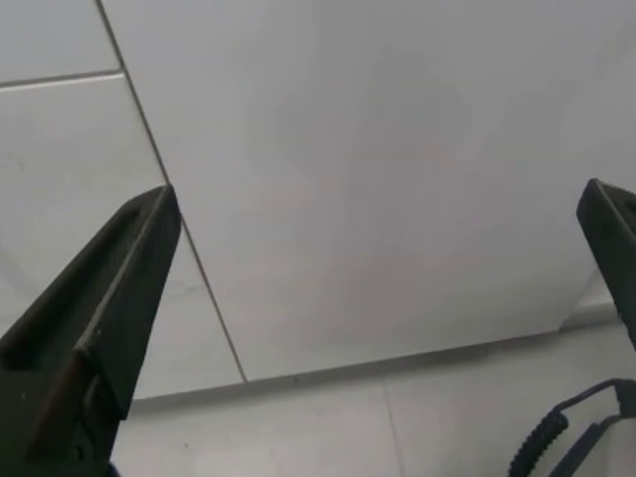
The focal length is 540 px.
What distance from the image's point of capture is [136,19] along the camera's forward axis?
0.264 meters

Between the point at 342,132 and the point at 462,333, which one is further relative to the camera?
the point at 462,333

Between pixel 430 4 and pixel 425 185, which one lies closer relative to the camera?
pixel 430 4

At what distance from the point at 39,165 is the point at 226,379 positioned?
34.9 centimetres

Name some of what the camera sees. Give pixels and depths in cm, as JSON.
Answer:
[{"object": "closed cabinet door", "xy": [412, 137], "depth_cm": 35.6}]

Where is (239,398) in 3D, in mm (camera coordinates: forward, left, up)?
(714, 101, -206)

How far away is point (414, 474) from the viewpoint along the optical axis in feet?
2.144

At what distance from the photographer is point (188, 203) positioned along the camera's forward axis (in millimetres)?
372

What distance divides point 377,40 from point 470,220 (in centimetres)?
19.9

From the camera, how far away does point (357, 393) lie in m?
0.713

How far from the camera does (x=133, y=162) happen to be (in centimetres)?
33.6

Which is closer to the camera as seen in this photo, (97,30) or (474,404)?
(97,30)

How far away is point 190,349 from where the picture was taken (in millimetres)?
542

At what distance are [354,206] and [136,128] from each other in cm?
16.2

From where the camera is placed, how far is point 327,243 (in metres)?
0.435

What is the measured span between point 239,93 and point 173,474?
20.67 inches

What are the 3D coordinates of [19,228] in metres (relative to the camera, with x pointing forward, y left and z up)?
(0.371, 0.200, 0.007)

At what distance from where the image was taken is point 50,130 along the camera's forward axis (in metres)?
0.310
